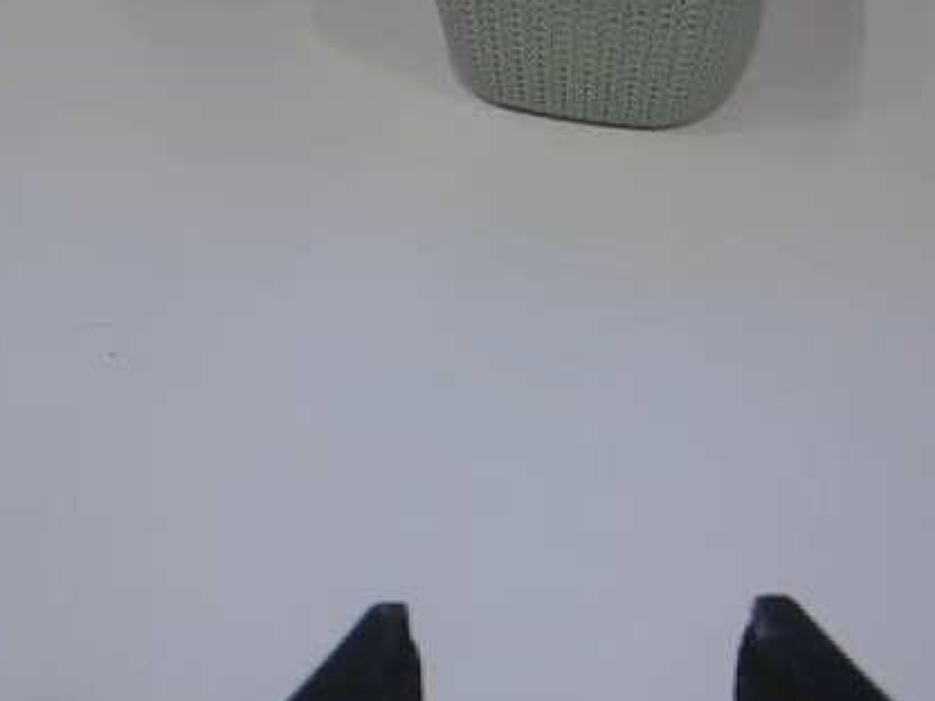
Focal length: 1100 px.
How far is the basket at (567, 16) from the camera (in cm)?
48.6
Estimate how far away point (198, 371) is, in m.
0.42
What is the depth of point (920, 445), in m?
0.41
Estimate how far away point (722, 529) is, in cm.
38.8
